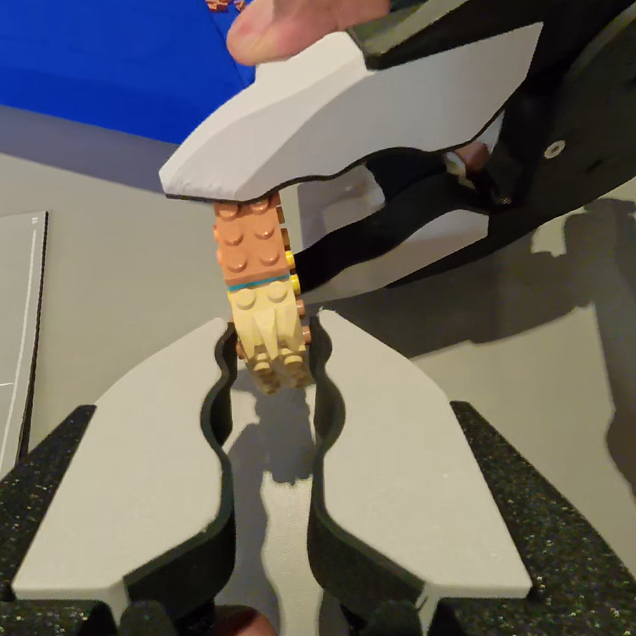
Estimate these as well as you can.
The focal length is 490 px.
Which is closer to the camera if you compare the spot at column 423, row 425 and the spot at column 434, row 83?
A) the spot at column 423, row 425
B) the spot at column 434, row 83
A)
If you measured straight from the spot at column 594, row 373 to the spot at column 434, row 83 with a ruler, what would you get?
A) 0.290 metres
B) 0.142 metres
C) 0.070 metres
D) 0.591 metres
B)
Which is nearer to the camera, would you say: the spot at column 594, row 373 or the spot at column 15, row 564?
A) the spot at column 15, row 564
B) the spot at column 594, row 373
A)
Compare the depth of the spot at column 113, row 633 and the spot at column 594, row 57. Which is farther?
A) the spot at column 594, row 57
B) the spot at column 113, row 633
A)
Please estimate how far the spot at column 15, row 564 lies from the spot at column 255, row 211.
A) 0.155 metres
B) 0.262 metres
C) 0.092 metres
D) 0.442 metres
C)
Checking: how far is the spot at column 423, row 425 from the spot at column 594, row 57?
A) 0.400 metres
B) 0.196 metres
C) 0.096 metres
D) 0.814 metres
C)
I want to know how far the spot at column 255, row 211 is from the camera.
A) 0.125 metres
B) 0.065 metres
A)
